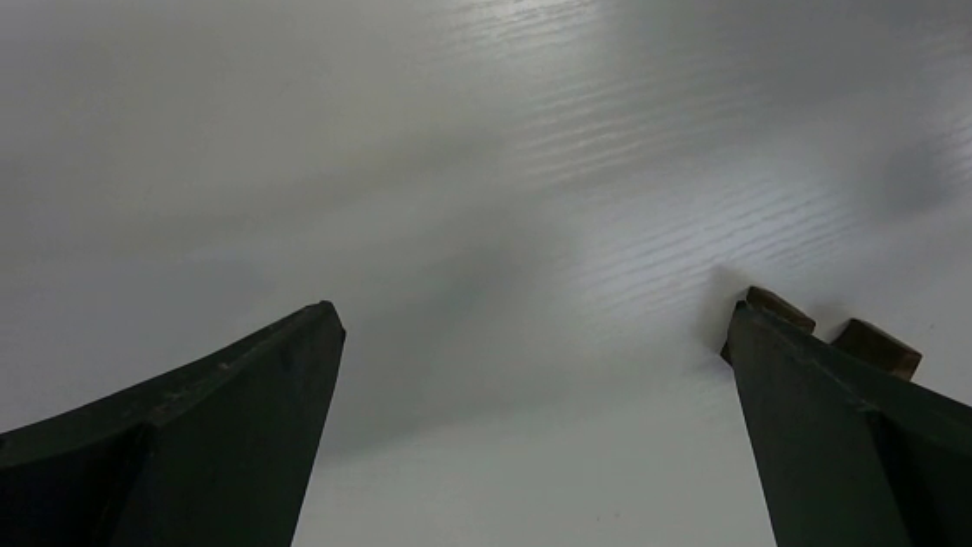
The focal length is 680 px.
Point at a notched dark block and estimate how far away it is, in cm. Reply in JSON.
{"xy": [870, 344], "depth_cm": 25.3}
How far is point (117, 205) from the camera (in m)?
0.19
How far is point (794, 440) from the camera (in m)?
0.11
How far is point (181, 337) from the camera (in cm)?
20.1
